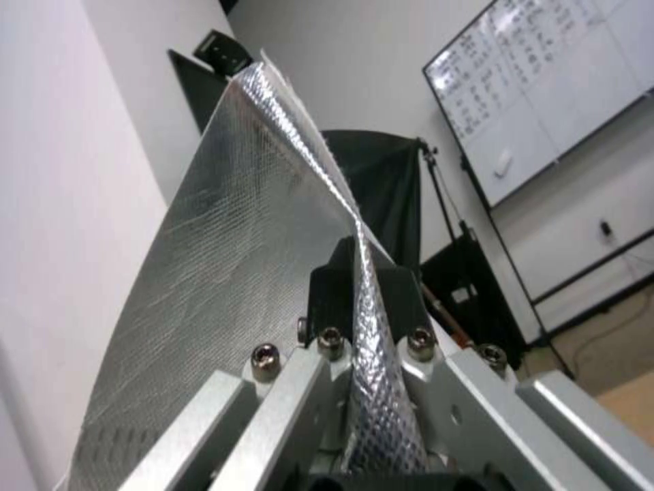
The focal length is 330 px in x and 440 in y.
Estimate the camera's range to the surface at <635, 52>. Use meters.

1.897

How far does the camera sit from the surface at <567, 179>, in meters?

2.335

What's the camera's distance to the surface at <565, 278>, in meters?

2.394

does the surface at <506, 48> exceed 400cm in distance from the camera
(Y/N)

N

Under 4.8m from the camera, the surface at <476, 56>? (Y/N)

Y

